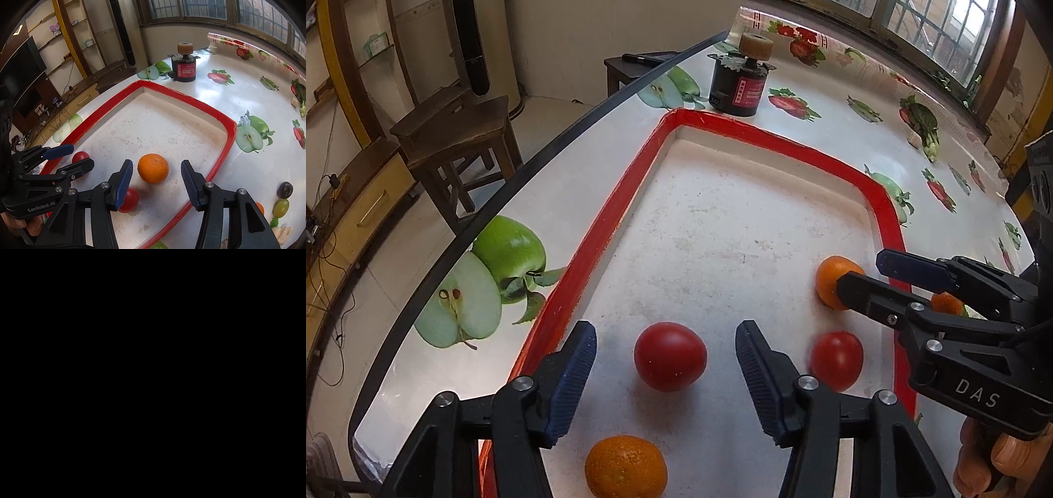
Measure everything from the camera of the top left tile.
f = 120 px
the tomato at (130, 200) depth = 106 mm
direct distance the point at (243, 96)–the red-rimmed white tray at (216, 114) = 125 mm
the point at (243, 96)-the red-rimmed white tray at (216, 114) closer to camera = the red-rimmed white tray at (216, 114)
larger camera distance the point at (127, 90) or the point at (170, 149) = the point at (127, 90)
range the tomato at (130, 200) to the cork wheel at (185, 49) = 268 mm
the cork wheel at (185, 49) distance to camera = 191 mm
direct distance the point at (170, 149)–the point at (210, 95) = 145 mm
